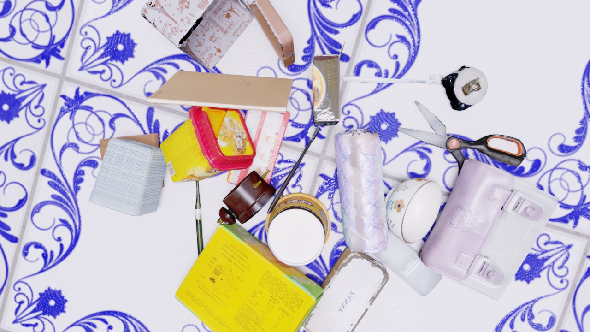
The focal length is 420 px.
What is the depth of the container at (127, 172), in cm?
72.0
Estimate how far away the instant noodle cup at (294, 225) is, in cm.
71.9
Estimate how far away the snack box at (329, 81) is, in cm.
70.3
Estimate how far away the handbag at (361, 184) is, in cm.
70.1
